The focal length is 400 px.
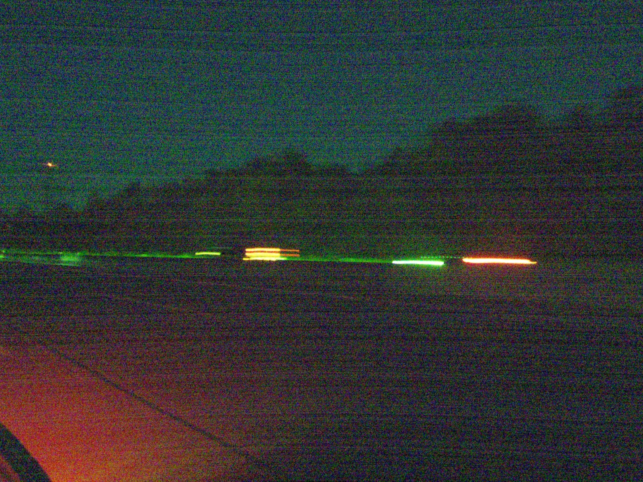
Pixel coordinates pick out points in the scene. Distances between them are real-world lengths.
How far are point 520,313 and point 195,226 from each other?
55.5m

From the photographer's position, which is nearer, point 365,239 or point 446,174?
point 446,174

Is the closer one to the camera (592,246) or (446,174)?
(592,246)

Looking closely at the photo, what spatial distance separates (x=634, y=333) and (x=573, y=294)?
287cm

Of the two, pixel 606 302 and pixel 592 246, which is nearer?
pixel 606 302

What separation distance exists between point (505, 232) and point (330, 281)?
2162 cm

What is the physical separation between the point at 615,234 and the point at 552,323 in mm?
24601

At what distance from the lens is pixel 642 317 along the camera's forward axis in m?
7.47

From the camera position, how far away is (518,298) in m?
9.66

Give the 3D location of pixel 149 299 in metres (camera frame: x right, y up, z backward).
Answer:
(-5.00, -1.63, -11.67)

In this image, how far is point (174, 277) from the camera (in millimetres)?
20164

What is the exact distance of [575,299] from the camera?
29.3 ft

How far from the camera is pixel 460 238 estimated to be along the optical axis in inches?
1325

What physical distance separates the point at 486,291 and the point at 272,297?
18.9ft

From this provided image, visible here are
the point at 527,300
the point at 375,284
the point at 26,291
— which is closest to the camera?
the point at 527,300

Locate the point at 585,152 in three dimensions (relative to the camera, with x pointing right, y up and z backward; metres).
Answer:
(19.08, 6.21, -28.92)

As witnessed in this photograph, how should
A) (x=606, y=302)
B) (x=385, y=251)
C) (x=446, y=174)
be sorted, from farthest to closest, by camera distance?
(x=385, y=251) > (x=446, y=174) > (x=606, y=302)

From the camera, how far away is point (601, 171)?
26.2 meters

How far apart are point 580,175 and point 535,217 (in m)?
3.88

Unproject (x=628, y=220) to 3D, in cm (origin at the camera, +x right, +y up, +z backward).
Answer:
(2057, 135, -2676)

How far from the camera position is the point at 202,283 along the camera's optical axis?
16.0 metres

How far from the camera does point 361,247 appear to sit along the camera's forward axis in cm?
4039

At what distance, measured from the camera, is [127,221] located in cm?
7838
